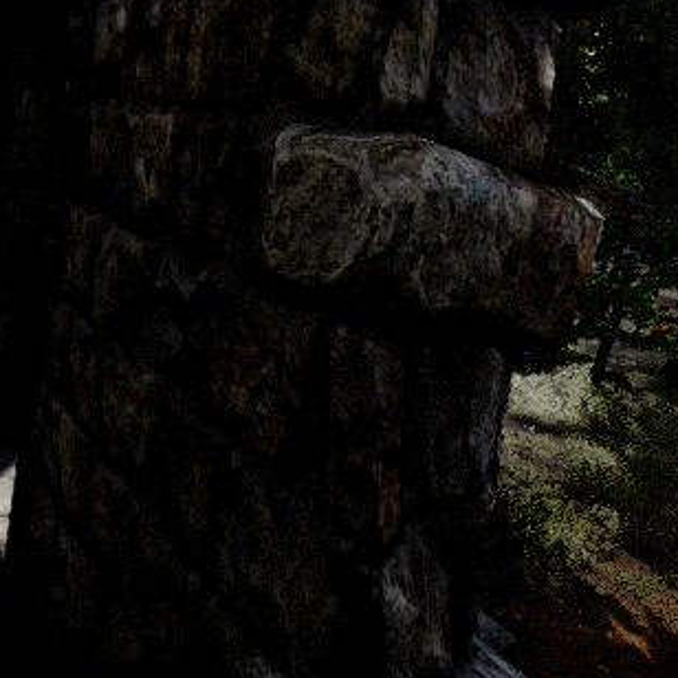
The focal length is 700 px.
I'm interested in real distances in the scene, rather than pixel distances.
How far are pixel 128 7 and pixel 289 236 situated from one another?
1758 millimetres

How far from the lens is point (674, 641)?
8.30 m

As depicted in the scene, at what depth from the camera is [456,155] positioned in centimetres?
165

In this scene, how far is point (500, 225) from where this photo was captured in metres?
1.73

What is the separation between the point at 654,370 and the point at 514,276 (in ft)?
87.3

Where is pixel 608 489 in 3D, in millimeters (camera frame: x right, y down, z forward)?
(5017, 2809, 12829)

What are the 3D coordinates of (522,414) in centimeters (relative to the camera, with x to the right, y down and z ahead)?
(436, 181, 1640)

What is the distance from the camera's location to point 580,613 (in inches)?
324

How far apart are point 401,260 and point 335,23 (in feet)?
2.30

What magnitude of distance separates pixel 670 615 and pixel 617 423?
325 inches

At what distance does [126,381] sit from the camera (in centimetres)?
282

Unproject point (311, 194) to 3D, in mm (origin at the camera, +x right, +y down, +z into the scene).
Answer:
(-67, -369, 1823)

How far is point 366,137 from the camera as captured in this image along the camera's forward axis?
1674 millimetres

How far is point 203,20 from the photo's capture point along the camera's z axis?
96.5 inches

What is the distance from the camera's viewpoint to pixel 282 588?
1.88 metres

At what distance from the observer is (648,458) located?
49.5 ft
